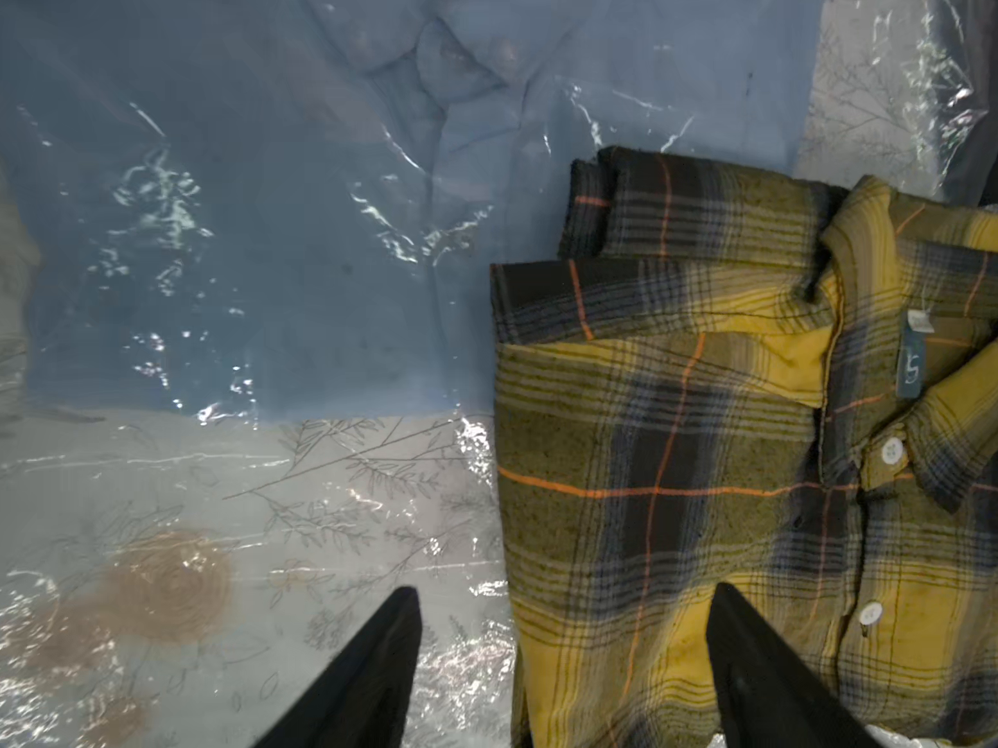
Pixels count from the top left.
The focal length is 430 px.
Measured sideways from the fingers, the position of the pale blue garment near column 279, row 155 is 0.107 m left.
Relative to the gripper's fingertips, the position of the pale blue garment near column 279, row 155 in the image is higher.
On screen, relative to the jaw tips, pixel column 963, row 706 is lower.
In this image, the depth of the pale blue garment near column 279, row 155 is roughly 0.167 m.
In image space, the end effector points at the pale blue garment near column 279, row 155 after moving up.
